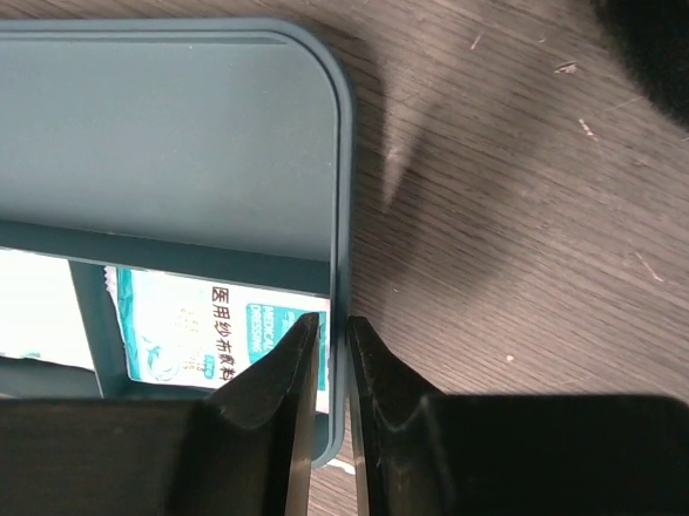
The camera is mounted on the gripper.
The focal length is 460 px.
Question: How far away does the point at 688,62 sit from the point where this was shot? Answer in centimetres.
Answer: roughly 11.4 centimetres

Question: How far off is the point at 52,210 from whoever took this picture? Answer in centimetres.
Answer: roughly 18.2 centimetres

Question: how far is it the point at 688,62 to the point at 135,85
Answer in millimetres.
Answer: roughly 160 millimetres

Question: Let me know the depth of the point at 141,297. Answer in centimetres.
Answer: roughly 18.1 centimetres

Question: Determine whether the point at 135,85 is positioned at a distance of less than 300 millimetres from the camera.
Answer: yes

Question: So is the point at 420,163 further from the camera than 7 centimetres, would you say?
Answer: yes

